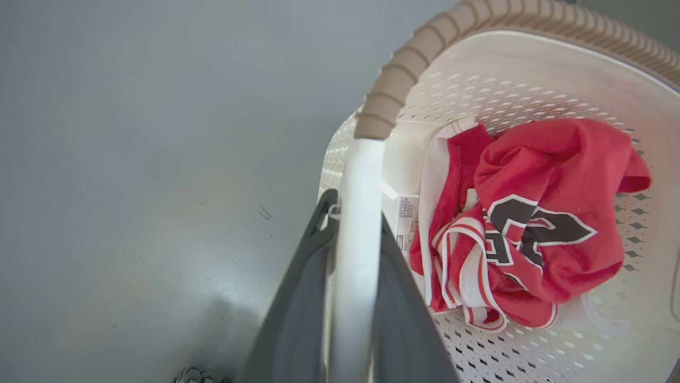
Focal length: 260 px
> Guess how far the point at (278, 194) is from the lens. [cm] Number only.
39.7
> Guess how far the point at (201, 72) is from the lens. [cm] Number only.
35.1
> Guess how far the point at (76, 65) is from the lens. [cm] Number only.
30.9
